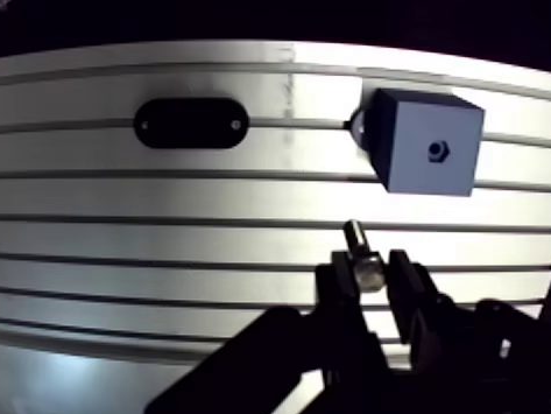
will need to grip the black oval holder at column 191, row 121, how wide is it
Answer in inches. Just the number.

1.8

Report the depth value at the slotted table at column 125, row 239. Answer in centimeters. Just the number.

43.9

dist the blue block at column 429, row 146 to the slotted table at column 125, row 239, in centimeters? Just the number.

30.7

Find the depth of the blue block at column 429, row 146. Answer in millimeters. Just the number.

333

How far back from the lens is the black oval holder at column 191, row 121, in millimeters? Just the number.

373

